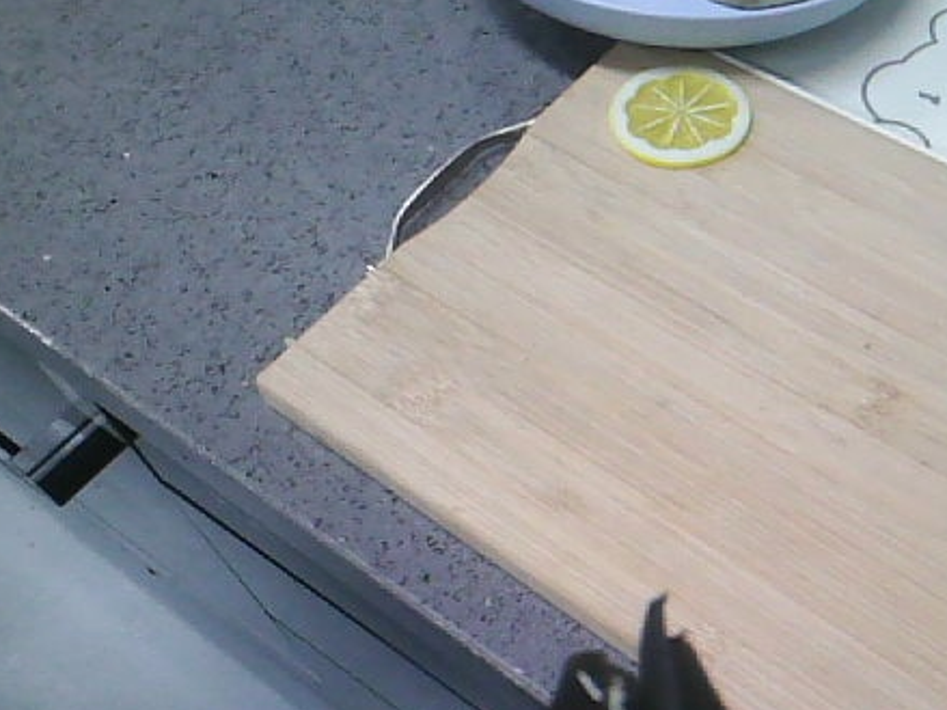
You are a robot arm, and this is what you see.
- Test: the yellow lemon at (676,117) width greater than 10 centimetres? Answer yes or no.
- no
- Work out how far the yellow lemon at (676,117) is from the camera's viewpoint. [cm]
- The camera sees the yellow lemon at (676,117) at a depth of 44.1 centimetres.
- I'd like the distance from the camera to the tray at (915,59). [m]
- The range from the camera to the tray at (915,59) is 0.482 metres.
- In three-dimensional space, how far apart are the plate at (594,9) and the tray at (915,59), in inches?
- The tray at (915,59) lies at a distance from the plate at (594,9) of about 5.9 inches.
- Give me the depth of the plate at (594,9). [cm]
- The plate at (594,9) has a depth from the camera of 43.8 centimetres.
